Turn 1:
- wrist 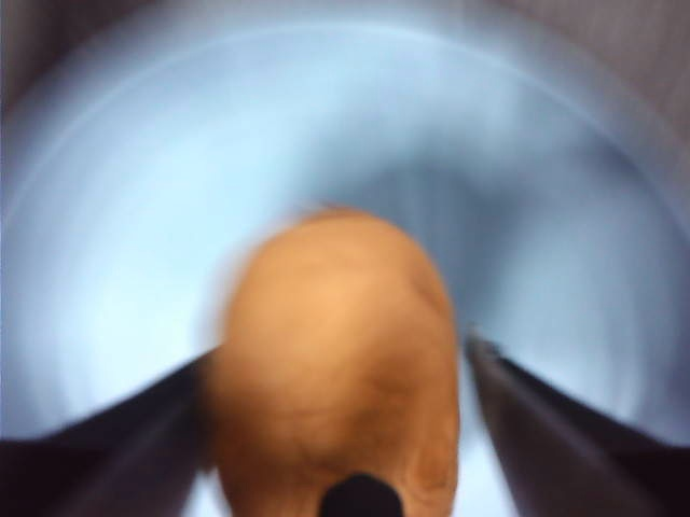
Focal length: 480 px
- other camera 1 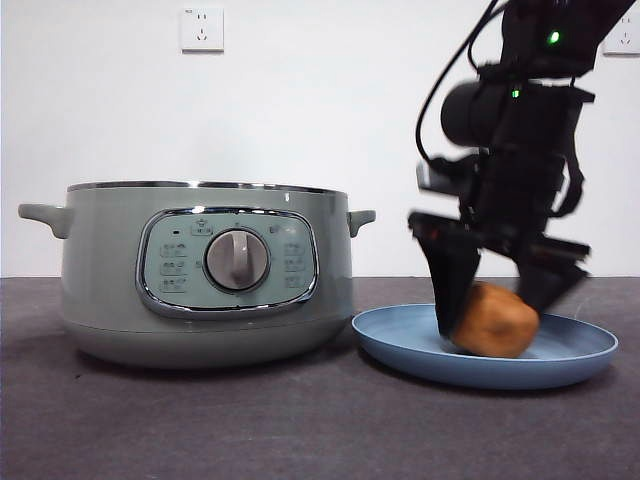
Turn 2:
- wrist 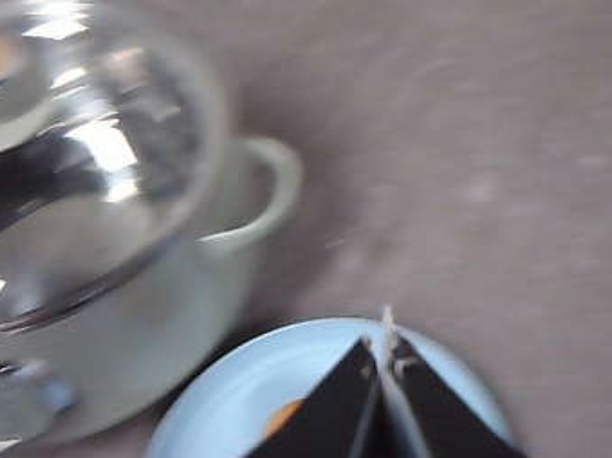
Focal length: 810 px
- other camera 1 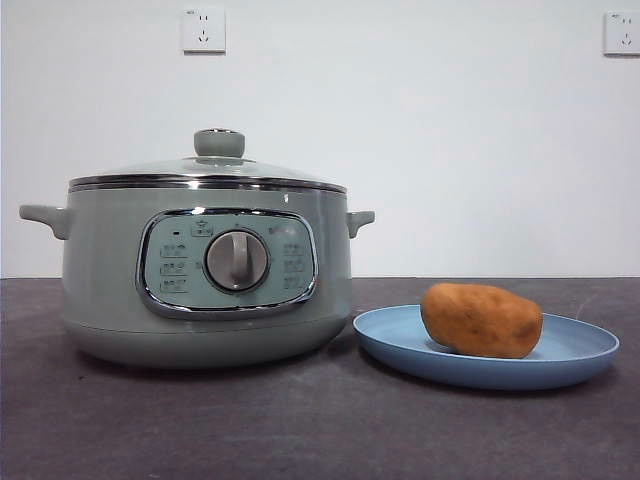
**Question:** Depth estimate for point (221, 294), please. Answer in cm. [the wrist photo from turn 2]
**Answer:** 46.5

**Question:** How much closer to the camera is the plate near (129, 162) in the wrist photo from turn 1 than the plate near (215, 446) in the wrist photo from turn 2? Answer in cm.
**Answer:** 35.0

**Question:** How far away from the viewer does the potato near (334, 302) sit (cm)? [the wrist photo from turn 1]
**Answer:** 9.4

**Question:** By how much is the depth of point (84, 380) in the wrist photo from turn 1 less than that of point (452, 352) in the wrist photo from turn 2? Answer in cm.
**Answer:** 35.4

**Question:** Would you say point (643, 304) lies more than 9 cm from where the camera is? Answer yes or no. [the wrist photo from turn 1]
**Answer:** Yes.

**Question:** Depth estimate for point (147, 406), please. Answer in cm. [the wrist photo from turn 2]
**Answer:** 50.2

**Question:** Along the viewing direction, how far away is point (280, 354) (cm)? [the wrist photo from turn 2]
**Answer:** 49.5

